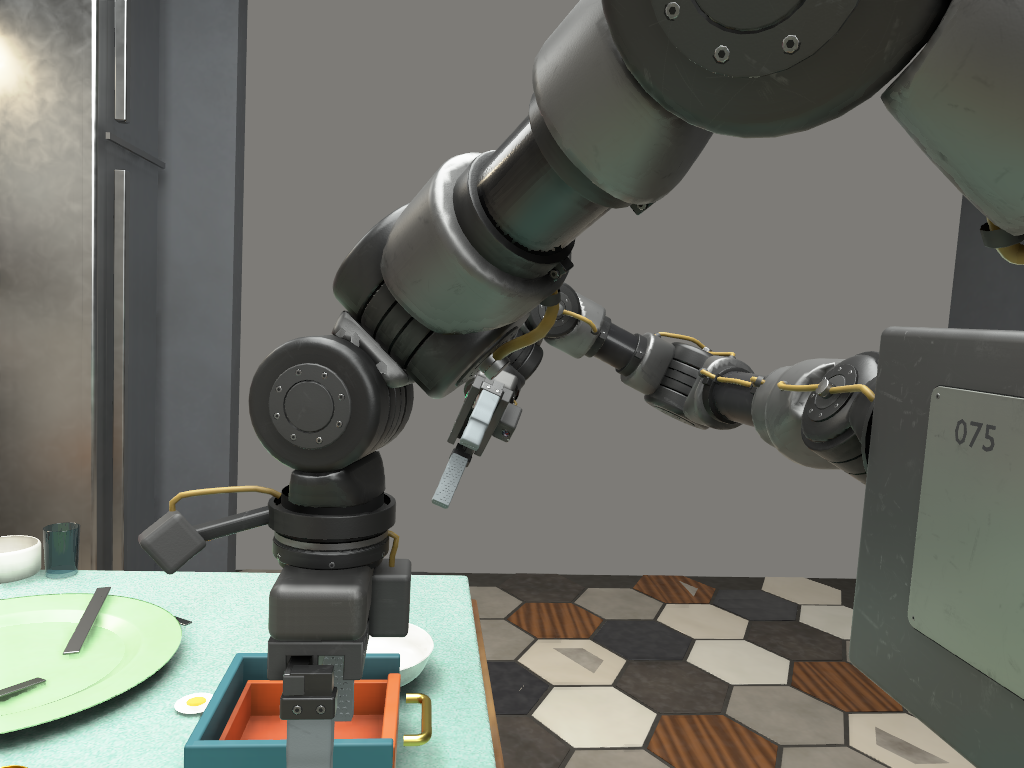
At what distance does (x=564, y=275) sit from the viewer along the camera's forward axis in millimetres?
354

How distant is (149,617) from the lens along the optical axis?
1174 millimetres

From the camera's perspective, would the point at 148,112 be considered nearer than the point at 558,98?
No

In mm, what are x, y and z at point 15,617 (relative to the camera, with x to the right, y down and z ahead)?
(-778, 366, 1163)

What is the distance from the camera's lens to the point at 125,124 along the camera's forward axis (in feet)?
8.298

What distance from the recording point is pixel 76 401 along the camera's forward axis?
94.01 inches

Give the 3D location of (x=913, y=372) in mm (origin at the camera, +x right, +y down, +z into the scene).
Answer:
(283, -8, 524)

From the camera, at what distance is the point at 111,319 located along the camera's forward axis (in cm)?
248.7

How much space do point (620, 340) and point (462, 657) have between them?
1.797ft

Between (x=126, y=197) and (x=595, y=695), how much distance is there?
7.536 feet

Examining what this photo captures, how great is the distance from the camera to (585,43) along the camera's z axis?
248mm

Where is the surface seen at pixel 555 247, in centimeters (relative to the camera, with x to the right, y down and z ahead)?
(1.9, -6.0, 32.5)

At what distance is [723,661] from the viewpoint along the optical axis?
113.52 inches

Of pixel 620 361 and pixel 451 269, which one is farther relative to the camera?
pixel 620 361

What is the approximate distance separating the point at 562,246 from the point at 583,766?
2.180 m

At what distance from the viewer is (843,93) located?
0.202 m

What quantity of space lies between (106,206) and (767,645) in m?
2.957

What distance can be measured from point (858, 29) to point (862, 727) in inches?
109.79

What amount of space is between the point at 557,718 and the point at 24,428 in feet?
6.405

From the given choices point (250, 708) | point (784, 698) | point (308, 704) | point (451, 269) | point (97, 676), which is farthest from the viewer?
point (784, 698)

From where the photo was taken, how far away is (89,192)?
2331 millimetres

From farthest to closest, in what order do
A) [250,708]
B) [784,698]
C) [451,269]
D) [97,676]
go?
1. [784,698]
2. [97,676]
3. [250,708]
4. [451,269]

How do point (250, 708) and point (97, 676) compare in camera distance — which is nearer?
point (250, 708)
